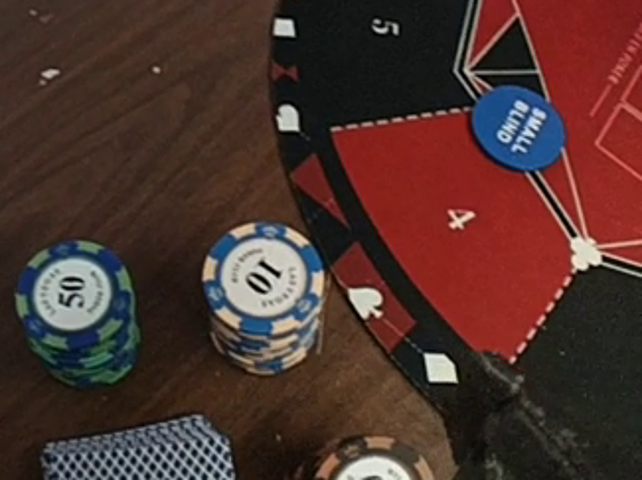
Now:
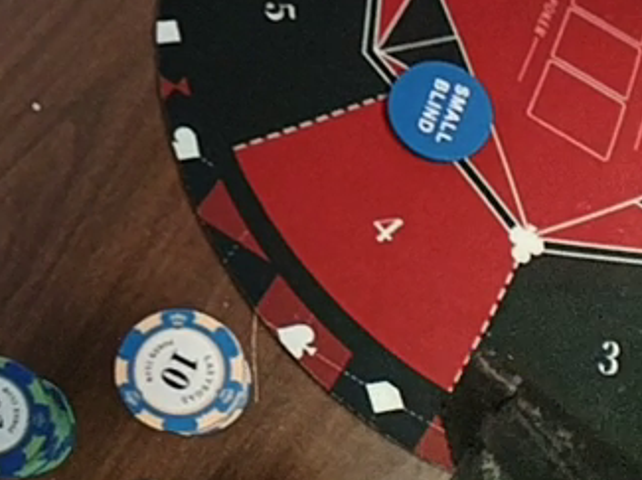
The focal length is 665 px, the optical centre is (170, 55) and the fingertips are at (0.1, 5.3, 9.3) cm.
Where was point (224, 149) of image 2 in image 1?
[321, 128]
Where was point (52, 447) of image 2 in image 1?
[121, 345]
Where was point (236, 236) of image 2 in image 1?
[322, 201]
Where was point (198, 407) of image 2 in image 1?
[276, 312]
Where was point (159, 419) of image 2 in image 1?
[237, 318]
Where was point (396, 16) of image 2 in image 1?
[486, 47]
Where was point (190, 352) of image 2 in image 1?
[276, 261]
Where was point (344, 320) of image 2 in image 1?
[412, 292]
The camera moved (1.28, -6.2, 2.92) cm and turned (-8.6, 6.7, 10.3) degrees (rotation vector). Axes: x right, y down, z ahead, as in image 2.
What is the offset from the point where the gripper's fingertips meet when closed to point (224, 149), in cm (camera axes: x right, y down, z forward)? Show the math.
Match in image 1: (321, 128)
Lens distortion: small
Corrected for the turn = (321, 128) rotated by (8.6, -6.7, -10.3) degrees = (242, 7)
Parallax in y = 7 - 149 = -142 px
Pixels from centre = 7 - 55 = -48 px
Depth = (focal length × move down - pixels from centre × move ahead) / parallax = (665 × (-6.2) - (-48) × 2.92) / (-142) = (-4123 - (-140.16)) / (-142) = -3982.84 / (-142) = 28.0 cm
Right of the camera = (x - centre x) × depth / focal length = (224 - 170) × 28.0 / 665 = 2.3 cm
Down from the camera = (y - centre y) × depth / focal length = (149 - 55) × 28.0 / 665 = 4.0 cm
Offset = (right, down, depth) - fingertips = (2.3, 4.0, 28.0) - (0.1, 5.3, 9.3) = (2.2, -1.3, 18.7) cm
Between the fingers? no
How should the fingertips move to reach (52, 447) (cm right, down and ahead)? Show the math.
Match in image 1: (121, 345)
Lens distortion: too large to triangulate
Estimated depth ≈ 19.7 cm
Right of the camera ≈ -4.0 cm
Down from the camera ≈ 13.3 cm
Offset = (right, down, depth) - fingertips = (-4.0, 13.3, 19.7) - (0.1, 5.3, 9.3) = (-4.1, 8.0, 10.4) cm
Between the fingers? no
